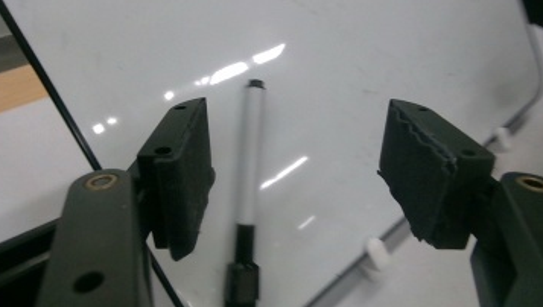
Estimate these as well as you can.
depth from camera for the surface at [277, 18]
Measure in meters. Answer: about 0.192 meters
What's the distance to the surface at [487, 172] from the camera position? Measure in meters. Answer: about 0.078 meters
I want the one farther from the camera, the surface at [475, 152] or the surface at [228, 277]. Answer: the surface at [228, 277]
